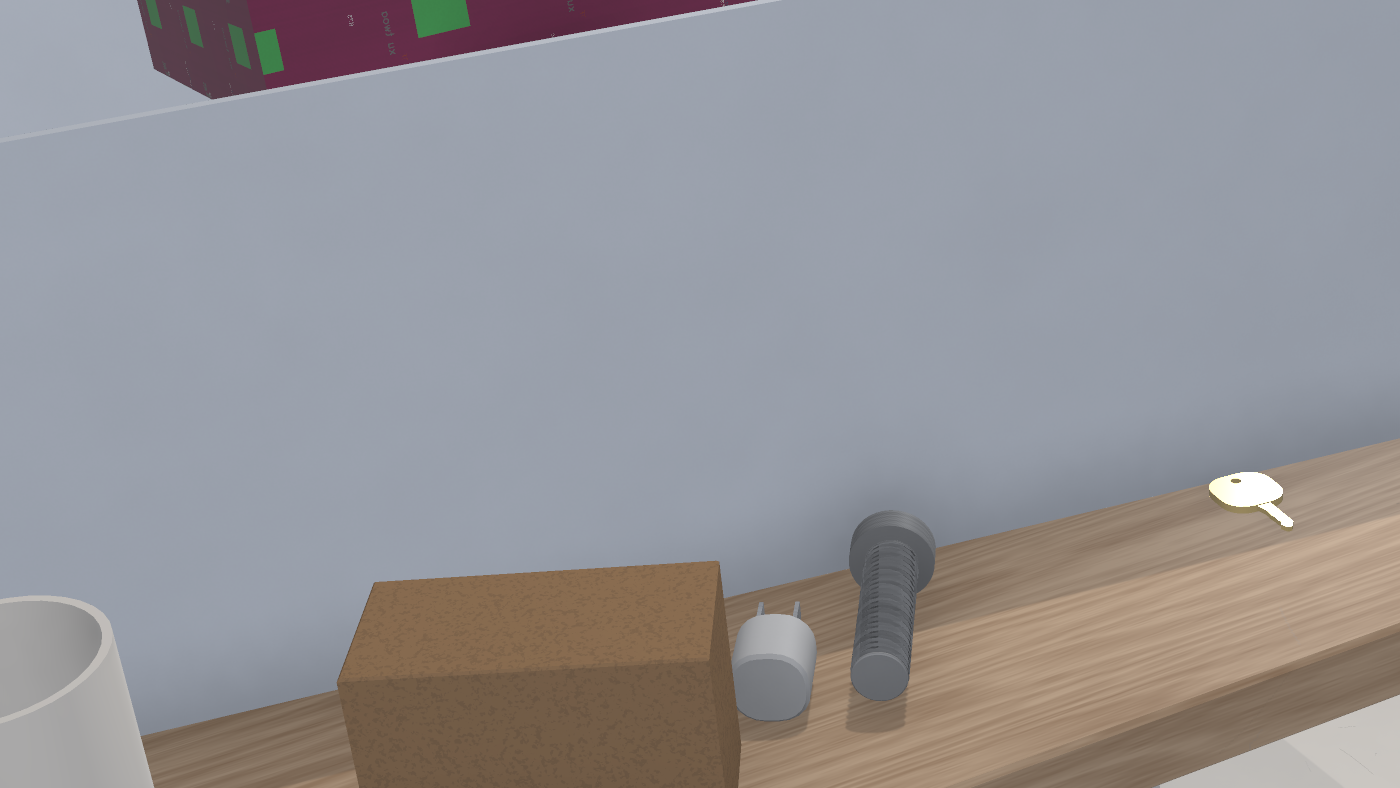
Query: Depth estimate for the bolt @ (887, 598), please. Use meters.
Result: 0.747 m
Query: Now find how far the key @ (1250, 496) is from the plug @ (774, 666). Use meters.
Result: 0.219 m
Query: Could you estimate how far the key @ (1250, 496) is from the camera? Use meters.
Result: 0.825 m
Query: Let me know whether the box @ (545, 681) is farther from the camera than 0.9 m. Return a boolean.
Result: false
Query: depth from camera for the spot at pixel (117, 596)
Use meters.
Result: 0.741 m
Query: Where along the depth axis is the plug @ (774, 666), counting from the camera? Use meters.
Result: 0.720 m
